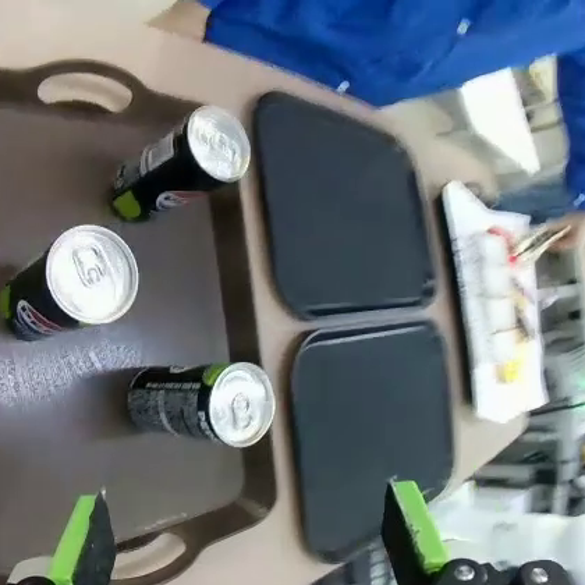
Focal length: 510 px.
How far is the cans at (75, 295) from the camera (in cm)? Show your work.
True size ~ 4.7 cm
Edges: (40, 256), (102, 324)
Size in pixels = sqrt((102 - 40)**2 + (324 - 256)**2) = 92 px
Depth = focal length * true size / size in pixels = 510 * 4.7 / 92 = 26.1 cm
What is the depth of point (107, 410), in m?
0.379
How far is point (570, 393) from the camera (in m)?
2.145
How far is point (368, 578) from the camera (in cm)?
79.2
